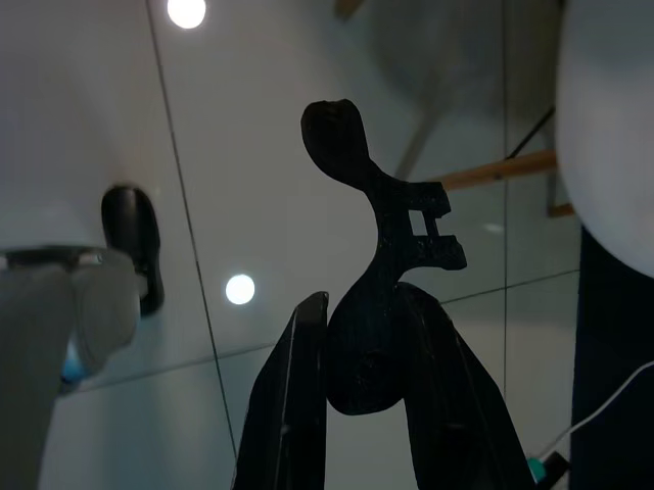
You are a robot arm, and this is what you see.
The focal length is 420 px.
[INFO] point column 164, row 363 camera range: 65.0 cm
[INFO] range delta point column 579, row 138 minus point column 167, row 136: -21.9 cm
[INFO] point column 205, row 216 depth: 64.3 cm
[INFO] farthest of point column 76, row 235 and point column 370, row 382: point column 76, row 235
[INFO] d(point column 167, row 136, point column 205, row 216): 13.0 cm
